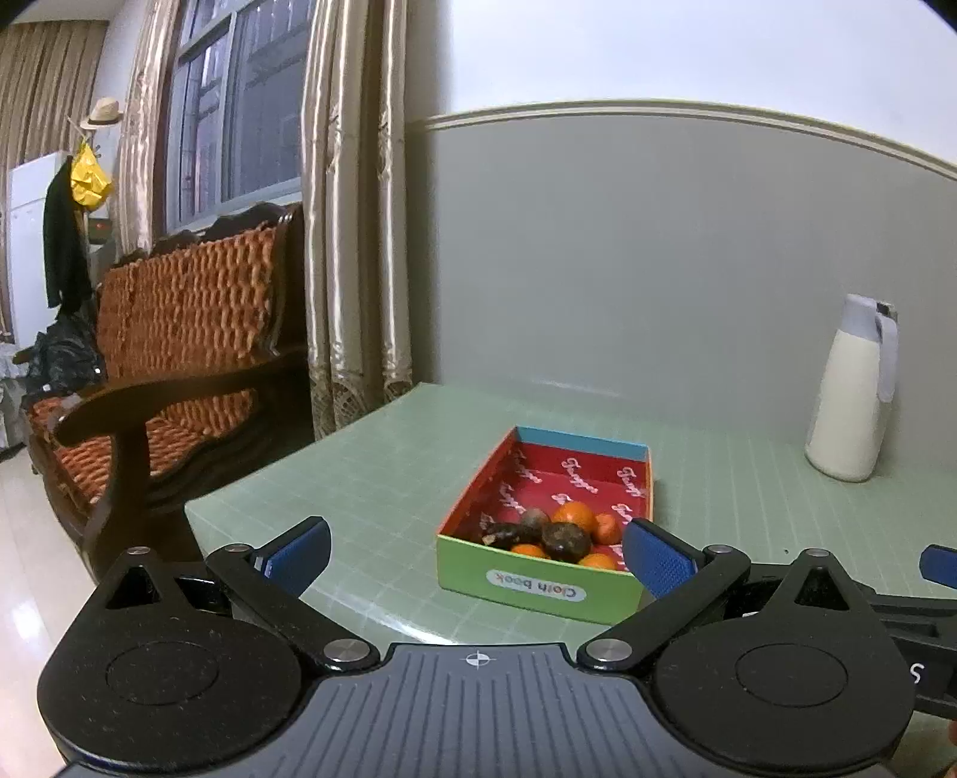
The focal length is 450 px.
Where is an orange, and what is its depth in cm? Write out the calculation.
Pixel: (576, 511)
Edges: (557, 508), (596, 522)
Size in pixels = sqrt((596 - 557)^2 + (522 - 508)^2) = 41 px
Physical size ≈ 3.9 cm
Distance = focal length * physical size / size in pixels = 450 * 3.9 / 41 = 42.8 cm
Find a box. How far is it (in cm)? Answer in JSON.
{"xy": [536, 468], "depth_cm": 54.6}
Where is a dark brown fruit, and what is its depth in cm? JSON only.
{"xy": [566, 541], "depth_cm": 34.9}
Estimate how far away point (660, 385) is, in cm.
72.5
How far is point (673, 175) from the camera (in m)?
0.606
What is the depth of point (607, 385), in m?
0.771
